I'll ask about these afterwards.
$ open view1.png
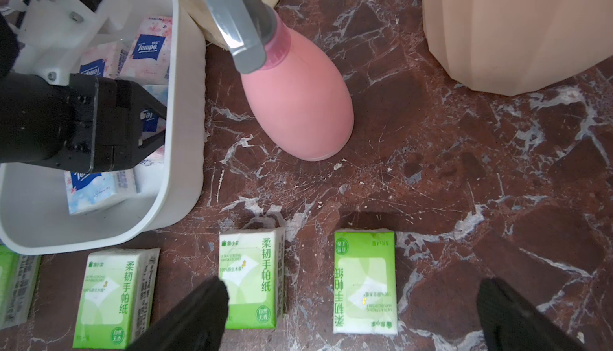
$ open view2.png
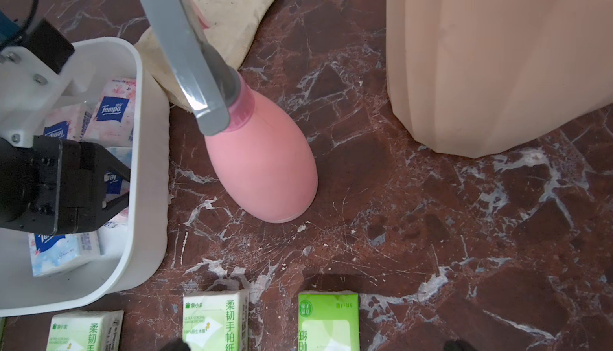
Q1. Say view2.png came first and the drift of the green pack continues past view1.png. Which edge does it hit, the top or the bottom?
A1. The top.

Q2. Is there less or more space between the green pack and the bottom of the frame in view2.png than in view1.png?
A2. Less.

